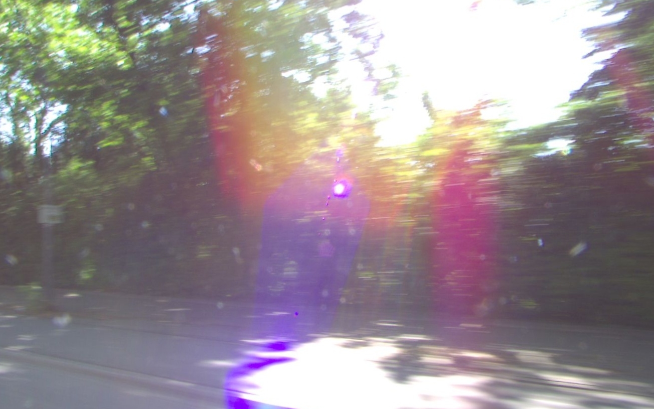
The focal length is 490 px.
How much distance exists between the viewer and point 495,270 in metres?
9.70

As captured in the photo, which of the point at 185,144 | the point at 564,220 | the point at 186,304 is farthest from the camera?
the point at 186,304

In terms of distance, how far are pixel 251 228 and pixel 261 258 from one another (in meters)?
0.78

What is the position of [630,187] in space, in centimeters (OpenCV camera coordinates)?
(530, -27, 889)

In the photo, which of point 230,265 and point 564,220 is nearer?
point 564,220

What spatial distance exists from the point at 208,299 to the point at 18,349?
235 inches

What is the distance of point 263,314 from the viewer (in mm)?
11037

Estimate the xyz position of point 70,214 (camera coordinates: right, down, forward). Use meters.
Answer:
(-8.53, 0.30, 16.09)

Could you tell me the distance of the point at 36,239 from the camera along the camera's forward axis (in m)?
17.1

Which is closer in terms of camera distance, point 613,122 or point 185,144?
point 613,122

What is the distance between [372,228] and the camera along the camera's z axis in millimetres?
11096

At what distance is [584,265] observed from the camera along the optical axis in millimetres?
8749

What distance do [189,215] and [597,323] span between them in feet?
32.8

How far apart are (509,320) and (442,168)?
333 cm

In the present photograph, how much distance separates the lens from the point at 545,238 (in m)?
8.98

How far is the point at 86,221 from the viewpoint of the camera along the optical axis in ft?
57.5

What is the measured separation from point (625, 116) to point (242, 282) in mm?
8843

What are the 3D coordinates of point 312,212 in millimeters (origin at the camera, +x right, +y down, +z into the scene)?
(-373, 191, 12291)

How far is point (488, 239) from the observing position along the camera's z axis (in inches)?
373

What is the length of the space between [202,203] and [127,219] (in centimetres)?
301

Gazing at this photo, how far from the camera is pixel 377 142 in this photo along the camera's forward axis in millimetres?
17510

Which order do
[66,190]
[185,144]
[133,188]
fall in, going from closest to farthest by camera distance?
[185,144] < [133,188] < [66,190]

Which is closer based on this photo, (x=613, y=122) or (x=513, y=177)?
(x=613, y=122)
